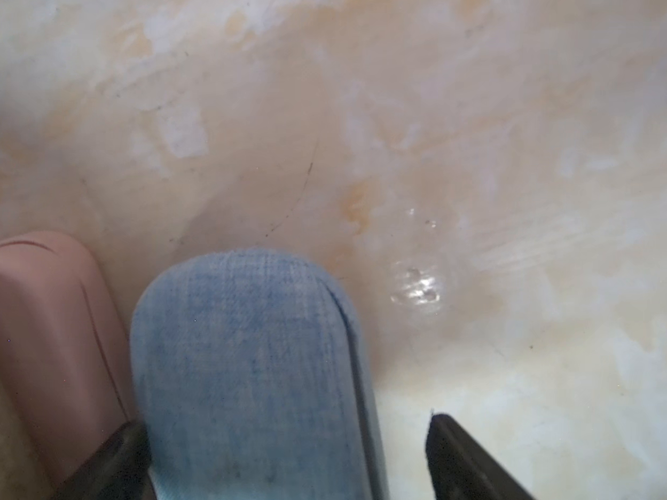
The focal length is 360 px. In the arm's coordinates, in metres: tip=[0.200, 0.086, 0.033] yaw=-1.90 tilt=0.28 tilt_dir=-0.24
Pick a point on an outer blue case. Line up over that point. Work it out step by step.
Outer blue case: pixel (249, 371)
Where the gripper would land: (293, 445)
Gap right in the picture ~ -0.010 m
Gap up in the picture ~ 0.021 m
Picture right, in the arm's axes = (cos(yaw), sin(yaw)) = (cos(-1.90), sin(-1.90)) = (-0.323, -0.946)
Picture up, in the arm's axes = (-sin(yaw), cos(yaw)) = (0.946, -0.323)
Move = gap right * picture right + gap up * picture up = -0.010 * (-0.323, -0.946) + 0.021 * (0.946, -0.323) = (0.023, 0.003) m
New position = tip + move = (0.200, 0.086) + (0.023, 0.003) = (0.223, 0.089) m
Distance to move = sqrt(0.023**2 + 0.003**2) = 0.023 m
Lined up before moving (within 0.02 m)? 0.023 >= 0.02, so no
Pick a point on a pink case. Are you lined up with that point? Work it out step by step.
Pink case: pixel (38, 316)
Where the gripper would land: (293, 445)
Gap right in the picture ~ -0.063 m
Gap up in the picture ~ 0.033 m
Picture right, in the arm's axes = (cos(yaw), sin(yaw)) = (cos(-1.90), sin(-1.90)) = (-0.323, -0.946)
Picture up, in the arm's axes = (-sin(yaw), cos(yaw)) = (0.946, -0.323)
Move = gap right * picture right + gap up * picture up = -0.063 * (-0.323, -0.946) + 0.033 * (0.946, -0.323) = (0.052, 0.049) m
New position = tip + move = (0.200, 0.086) + (0.052, 0.049) = (0.252, 0.135) m
Distance to move = sqrt(0.052**2 + 0.049**2) = 0.071 m
Lined up (within 0.02 m)? 0.071 >= 0.02, so no
